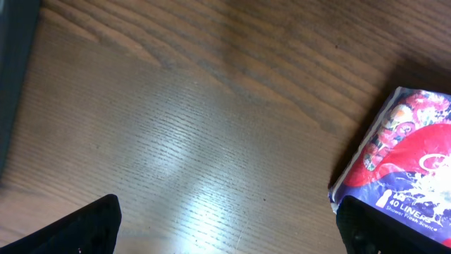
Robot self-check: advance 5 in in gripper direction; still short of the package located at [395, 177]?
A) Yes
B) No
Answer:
B
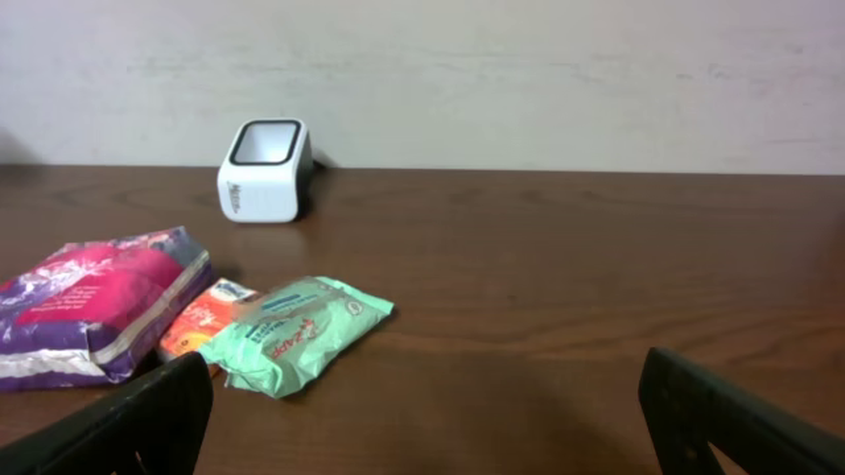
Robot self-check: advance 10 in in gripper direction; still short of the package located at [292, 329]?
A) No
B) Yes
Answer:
A
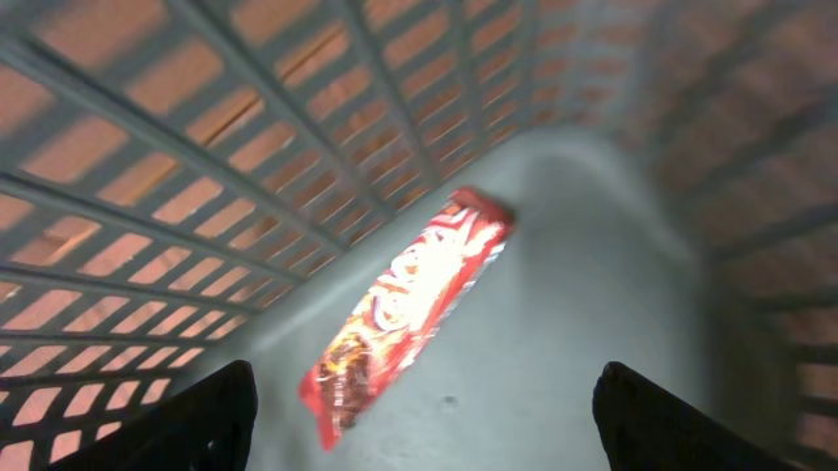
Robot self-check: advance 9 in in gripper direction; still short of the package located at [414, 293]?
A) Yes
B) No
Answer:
B
